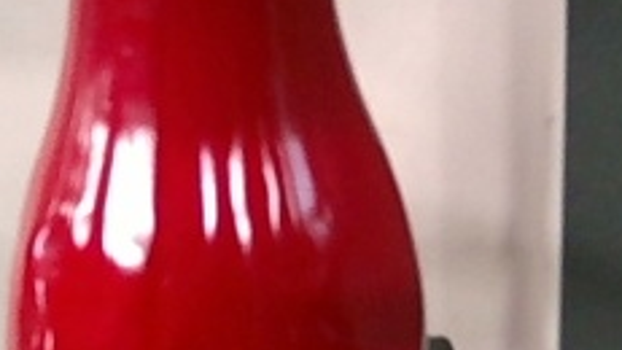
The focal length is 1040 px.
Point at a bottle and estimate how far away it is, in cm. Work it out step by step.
Position in the image: (216, 313)
Opposite edges: (41, 153), (383, 153)
Apparent size = 383 − 41 = 342 px
Actual size ≈ 3.7 cm
Distance = focal length × actual size / apparent size = 1040 × 3.7 / 342 = 11.3 cm
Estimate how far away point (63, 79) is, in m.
0.112
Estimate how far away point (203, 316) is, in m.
0.103
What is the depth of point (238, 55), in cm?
10.3
